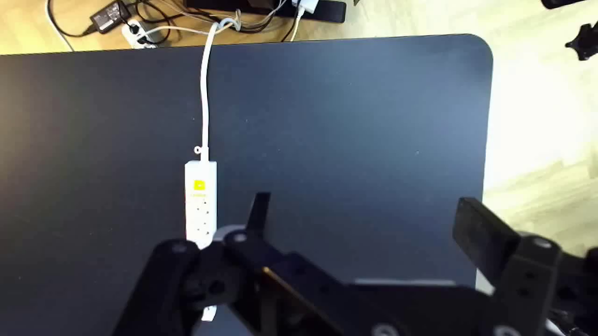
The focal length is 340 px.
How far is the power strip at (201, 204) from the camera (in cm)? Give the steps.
Real size ≈ 6.0 cm
Edge pixels: (185, 204), (216, 204)
Size in pixels = 216 - 185 = 31 px
Distance from the camera = focal length × real size / size in pixels = 340 × 6.0 / 31 = 65.8 cm
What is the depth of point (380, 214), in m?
0.688
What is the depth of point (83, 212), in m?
0.678
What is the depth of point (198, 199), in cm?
66.6
